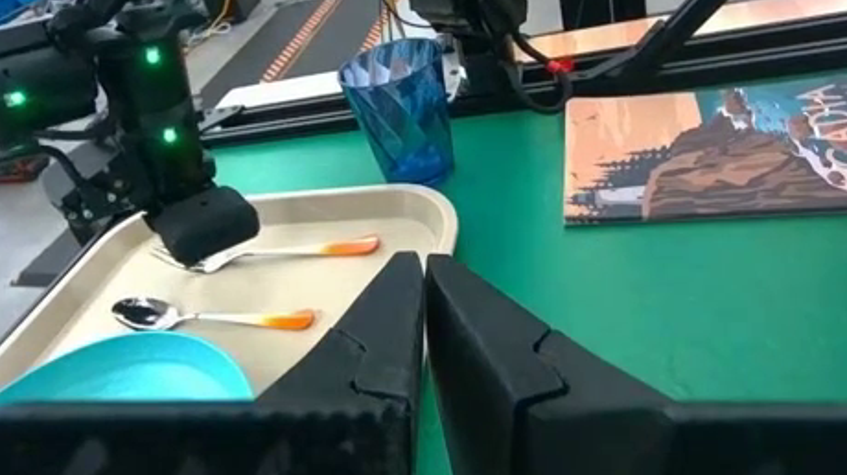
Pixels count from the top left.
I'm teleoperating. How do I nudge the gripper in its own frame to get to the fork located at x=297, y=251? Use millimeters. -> In the end effector's own frame, reaching the fork located at x=297, y=251 takes a move of 72 millimeters to the left, 177 millimeters down and 351 millimeters forward.
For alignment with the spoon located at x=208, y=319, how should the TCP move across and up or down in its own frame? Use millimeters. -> The gripper should go 137 millimeters to the left and 212 millimeters down.
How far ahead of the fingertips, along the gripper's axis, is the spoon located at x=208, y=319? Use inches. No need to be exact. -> The spoon located at x=208, y=319 is 12 inches ahead.
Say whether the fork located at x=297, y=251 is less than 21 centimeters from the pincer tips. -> no
